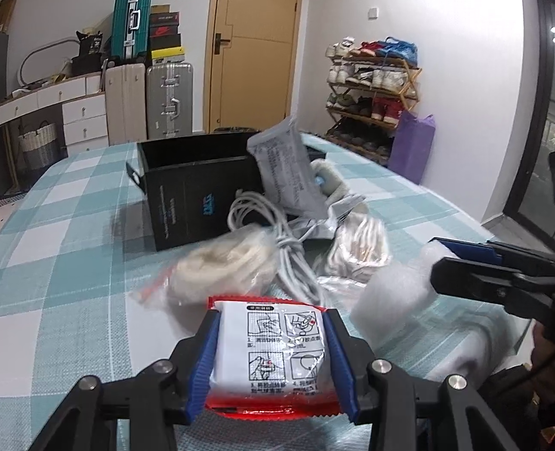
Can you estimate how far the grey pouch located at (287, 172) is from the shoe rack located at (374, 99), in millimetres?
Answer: 1623
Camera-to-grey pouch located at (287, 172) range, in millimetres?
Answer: 204
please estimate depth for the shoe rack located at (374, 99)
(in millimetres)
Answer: 1488
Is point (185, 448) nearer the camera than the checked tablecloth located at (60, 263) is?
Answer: yes
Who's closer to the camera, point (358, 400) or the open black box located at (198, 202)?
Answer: point (358, 400)
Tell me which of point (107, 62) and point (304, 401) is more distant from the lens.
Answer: point (107, 62)
